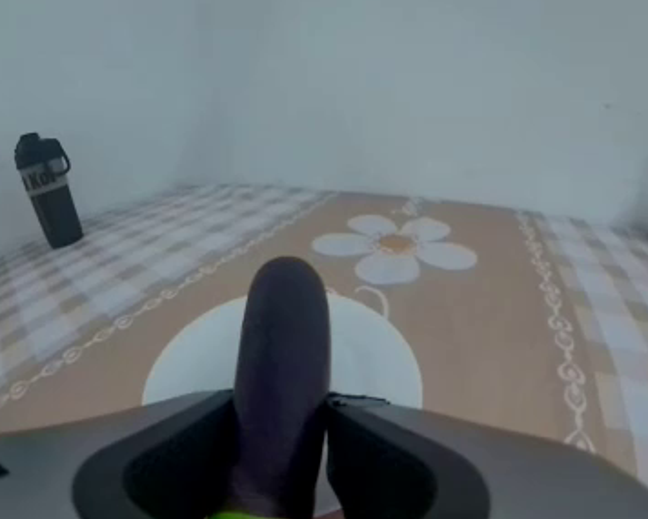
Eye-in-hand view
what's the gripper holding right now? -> a dark purple eggplant
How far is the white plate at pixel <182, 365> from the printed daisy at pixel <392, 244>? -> About 0.258 meters, straight-line.
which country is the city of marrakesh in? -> marrakesh is in morocco.
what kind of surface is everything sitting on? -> it's a tan and white checked cloth with a flower printed on it, next to a plain pale wall.
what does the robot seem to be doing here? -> moving a vegetable to or from a plate
